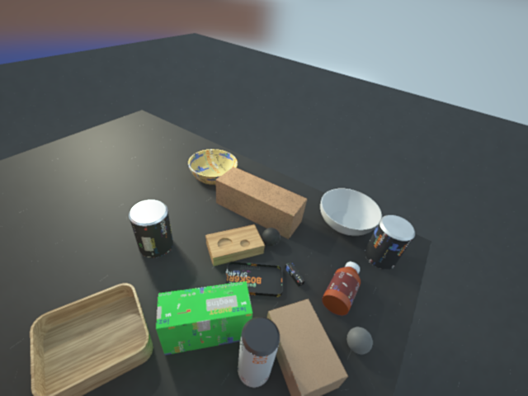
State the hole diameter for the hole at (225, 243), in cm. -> 3.4
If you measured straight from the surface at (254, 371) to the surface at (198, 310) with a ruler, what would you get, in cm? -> 11.9
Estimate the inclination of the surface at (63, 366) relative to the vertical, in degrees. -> 90
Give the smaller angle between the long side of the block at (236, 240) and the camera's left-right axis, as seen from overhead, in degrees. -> 21
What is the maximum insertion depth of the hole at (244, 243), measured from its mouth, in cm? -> 0.6
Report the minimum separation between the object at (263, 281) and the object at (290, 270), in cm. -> 1.0
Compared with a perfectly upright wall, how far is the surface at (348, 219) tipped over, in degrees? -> 90
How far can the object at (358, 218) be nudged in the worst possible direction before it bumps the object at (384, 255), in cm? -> 1.4
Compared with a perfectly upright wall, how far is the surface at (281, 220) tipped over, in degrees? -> 0
